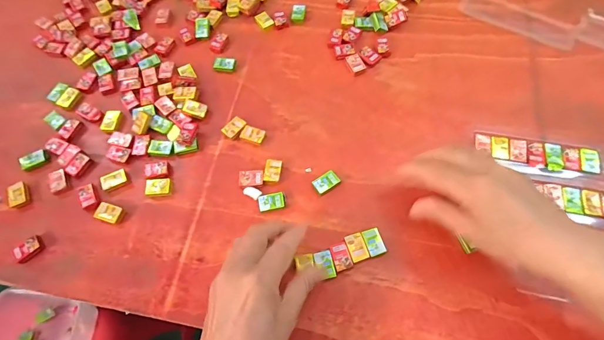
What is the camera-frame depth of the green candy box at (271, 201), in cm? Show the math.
Edge pixels: (258, 204), (285, 199)
True size across the line of sight ≈ 2.8 cm
Apparent size = √((285 - 258)² + (204 - 199)²) = 27 px
Focal length ≈ 340 px
Distance from the camera = focal length · true size / apparent size = 340 · 2.8 / 27 = 35.3 cm
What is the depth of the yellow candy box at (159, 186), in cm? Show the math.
Edge pixels: (144, 188), (171, 186)
True size across the line of sight ≈ 2.8 cm
Apparent size = √((171 - 144)² + (188 - 186)²) = 27 px
Distance from the camera = focal length · true size / apparent size = 340 · 2.8 / 27 = 35.3 cm
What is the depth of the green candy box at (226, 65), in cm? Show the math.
Edge pixels: (213, 63), (236, 66)
True size across the line of sight ≈ 2.9 cm
Apparent size = √((236 - 213)² + (66 - 63)²) = 23 px
Distance from the camera = focal length · true size / apparent size = 340 · 2.9 / 23 = 42.9 cm
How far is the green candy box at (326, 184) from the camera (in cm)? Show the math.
Edge pixels: (315, 189), (337, 175)
True size across the line of sight ≈ 2.7 cm
Apparent size = √((337 - 315)² + (189 - 175)²) = 26 px
Distance from the camera = focal length · true size / apparent size = 340 · 2.7 / 26 = 35.3 cm
